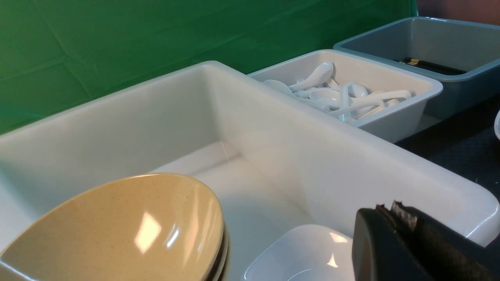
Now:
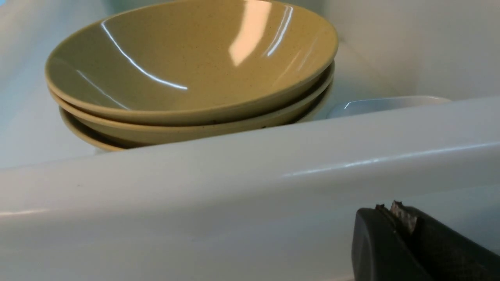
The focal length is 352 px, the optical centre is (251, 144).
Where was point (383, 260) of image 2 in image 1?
on the gripper
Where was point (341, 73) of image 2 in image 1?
[248, 194]
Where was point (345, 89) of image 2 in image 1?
[253, 211]
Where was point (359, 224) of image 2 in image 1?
on the gripper
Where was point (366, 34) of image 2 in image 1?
[258, 155]
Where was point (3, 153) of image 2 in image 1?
out of view
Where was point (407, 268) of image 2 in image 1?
on the gripper
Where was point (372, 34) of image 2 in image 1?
[261, 155]
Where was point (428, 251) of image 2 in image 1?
on the gripper
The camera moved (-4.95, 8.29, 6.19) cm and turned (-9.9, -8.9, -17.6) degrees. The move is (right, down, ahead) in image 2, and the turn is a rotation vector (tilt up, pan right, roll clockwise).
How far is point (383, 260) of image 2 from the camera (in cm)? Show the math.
Match in image 1: it moves with the camera, so can't triangulate
Depth by eye ≈ 8.9 cm
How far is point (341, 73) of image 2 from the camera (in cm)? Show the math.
Match in image 1: (248, 194)
Lens distortion: small
Corrected for the turn = (248, 194) rotated by (9.9, 8.9, 17.6) degrees = (296, 139)
Parallax in y = 139 - 73 = 66 px
Pixels from centre = 139 - 144 = -5 px
Depth = (focal length · move down - pixels from centre · move ahead) / parallax = (352 · 8.29 - (-5) · 6.19) / 66 = (2918.08 - (-30.95)) / 66 = 2949.03 / 66 = 44.7 cm
